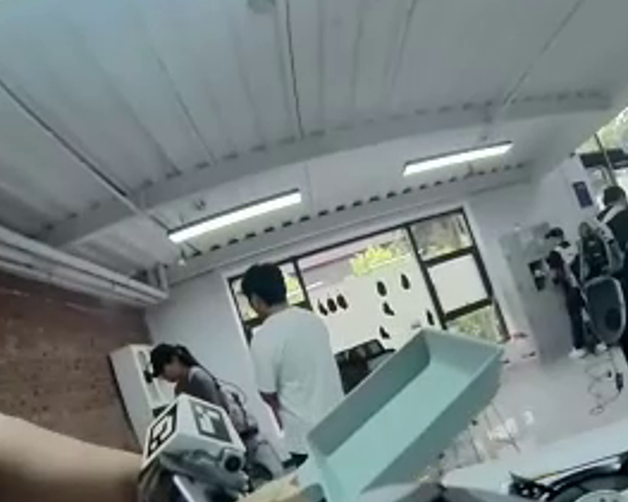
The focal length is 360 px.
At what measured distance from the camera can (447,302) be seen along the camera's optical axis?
14.020ft

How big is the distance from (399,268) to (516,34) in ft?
9.75

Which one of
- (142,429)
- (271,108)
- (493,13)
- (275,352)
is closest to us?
(275,352)

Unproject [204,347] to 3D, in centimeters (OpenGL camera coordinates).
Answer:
(-146.2, -120.2, -481.3)

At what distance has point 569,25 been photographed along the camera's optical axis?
7.384 feet

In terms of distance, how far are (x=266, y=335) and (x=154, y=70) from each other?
67.40 inches

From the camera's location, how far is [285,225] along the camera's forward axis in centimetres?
497.3

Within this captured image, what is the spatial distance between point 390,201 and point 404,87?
1944 mm

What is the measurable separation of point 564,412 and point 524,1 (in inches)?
129.40

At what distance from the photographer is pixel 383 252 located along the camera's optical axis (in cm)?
464.1

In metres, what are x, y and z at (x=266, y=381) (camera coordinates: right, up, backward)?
(-0.263, -0.641, -1.822)

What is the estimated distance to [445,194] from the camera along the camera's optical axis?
457.0 cm

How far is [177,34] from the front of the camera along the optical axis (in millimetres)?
2025

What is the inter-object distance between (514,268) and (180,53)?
4.09 meters

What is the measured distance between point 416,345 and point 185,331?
4.93 metres

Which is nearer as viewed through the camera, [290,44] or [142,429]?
[290,44]

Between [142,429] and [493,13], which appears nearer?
[493,13]

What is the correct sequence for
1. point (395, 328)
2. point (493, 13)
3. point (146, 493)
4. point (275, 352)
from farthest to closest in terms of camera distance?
1. point (395, 328)
2. point (493, 13)
3. point (275, 352)
4. point (146, 493)

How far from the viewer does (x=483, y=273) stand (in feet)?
13.96

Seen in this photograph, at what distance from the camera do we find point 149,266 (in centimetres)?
493.9

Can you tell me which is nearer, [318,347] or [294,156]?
[318,347]

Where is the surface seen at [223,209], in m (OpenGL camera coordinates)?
(-0.987, 0.455, -4.182)

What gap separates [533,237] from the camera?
4.14 m
